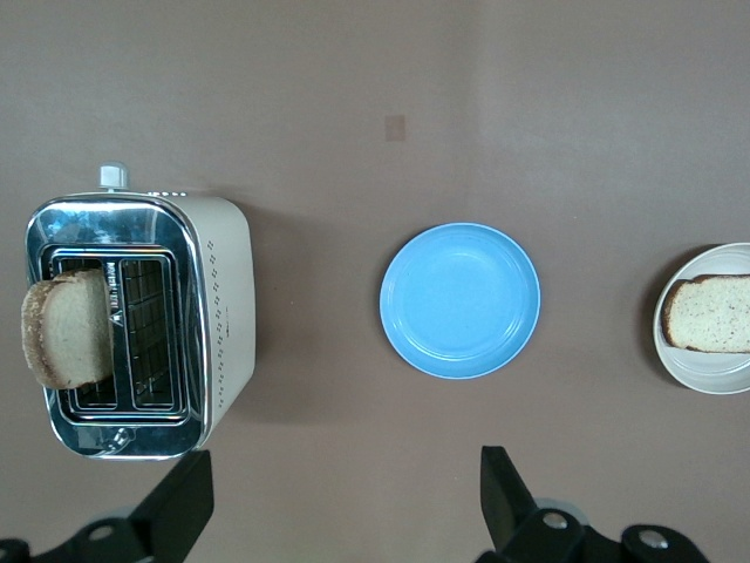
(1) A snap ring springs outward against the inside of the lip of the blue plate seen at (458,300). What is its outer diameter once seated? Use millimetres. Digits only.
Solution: 186
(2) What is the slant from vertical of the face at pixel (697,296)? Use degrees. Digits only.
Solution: 87
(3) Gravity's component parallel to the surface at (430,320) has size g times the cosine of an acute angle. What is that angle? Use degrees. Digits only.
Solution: 89
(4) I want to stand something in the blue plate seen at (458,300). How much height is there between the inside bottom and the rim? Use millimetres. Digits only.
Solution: 15
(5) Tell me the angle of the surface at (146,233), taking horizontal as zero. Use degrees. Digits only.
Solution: 2
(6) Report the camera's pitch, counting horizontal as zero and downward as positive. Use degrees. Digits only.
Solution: 80
